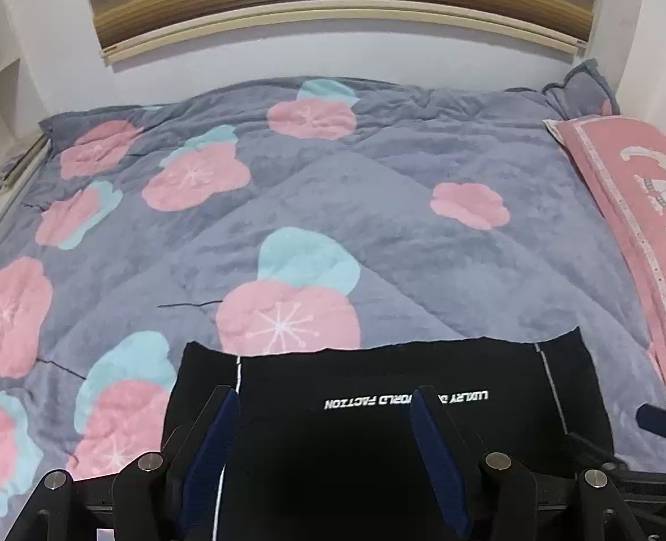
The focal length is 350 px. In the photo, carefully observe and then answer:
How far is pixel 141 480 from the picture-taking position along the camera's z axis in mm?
62

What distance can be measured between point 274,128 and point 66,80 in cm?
70.2

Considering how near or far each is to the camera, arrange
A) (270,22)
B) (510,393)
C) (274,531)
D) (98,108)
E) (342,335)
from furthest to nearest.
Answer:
(98,108)
(270,22)
(342,335)
(510,393)
(274,531)

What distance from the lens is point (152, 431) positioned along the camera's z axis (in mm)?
355

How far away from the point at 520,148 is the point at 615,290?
1.302 feet

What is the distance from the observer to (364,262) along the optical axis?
0.531 m

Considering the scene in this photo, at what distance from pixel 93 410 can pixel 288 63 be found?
2.913 ft

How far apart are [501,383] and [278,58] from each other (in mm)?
885

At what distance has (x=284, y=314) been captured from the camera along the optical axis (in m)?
0.480

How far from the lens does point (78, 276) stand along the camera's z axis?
1.676 feet

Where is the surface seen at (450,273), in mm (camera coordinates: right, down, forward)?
(180, 3, 514)

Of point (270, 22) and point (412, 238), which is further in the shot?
point (270, 22)

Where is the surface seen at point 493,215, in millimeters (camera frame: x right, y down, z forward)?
(289, -103, 579)

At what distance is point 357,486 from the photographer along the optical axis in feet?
0.908

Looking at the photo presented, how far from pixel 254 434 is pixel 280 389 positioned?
0.186 feet

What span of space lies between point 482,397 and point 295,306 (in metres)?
0.278

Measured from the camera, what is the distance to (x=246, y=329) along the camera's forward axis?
0.464m

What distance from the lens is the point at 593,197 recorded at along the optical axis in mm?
605

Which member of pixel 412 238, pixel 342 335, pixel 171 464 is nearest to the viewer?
pixel 171 464

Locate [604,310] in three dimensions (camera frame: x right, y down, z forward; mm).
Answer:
(451, 54, 449)

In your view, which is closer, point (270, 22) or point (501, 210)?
point (501, 210)

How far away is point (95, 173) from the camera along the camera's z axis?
729mm

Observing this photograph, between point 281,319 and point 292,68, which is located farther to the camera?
point 292,68
